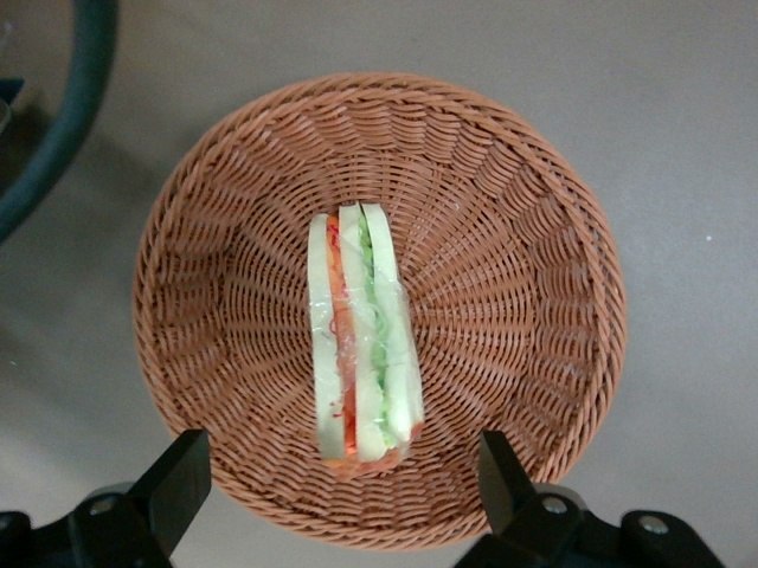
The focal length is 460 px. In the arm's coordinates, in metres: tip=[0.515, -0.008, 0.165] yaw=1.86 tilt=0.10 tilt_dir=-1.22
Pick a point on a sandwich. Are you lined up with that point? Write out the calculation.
Sandwich: at (363, 343)
Where the gripper would land: (367, 383)
Error right in the image ≈ -0.004 m
Error up in the image ≈ 0.015 m
Image right, in the arm's axes = (cos(yaw), sin(yaw)) = (cos(1.86), sin(1.86)) = (-0.285, 0.958)
Image up, in the arm's axes = (-sin(yaw), cos(yaw)) = (-0.958, -0.285)
Move = error right · image right + error up · image up = -0.004 · (-0.285, 0.958) + 0.015 · (-0.958, -0.285) = (-0.013, -0.008) m
New position = tip + move = (0.515, -0.008) + (-0.013, -0.008) = (0.502, -0.016) m
Distance to move = √((-0.013)² + (-0.008)²) = 0.015 m
Lined up (within 0.02 m)? 0.015 < 0.02, so yes
